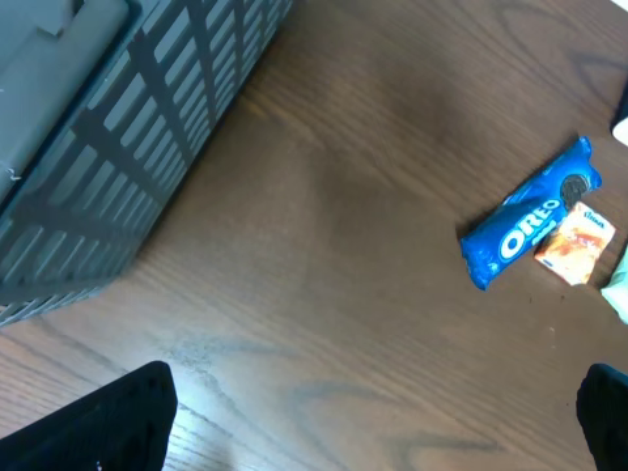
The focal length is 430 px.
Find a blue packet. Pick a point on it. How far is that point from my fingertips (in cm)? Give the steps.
Where the fingertips would meet: at (370, 386), depth ≈ 9.5 cm
Blue packet: at (533, 209), depth ≈ 41.2 cm
Ahead = object depth - fingertip depth = 41.2 - 9.5 = 31.7 cm
Right of the fingertips ≈ 15.5 cm
Down from the fingertips ≈ -6.0 cm
Distance = √(ahead² + right² + down²) = √(31.7² + 15.5² + (-6.0)²) = 35.8 cm
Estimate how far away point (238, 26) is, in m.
0.267
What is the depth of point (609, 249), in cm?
47.1
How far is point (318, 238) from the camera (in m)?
0.396
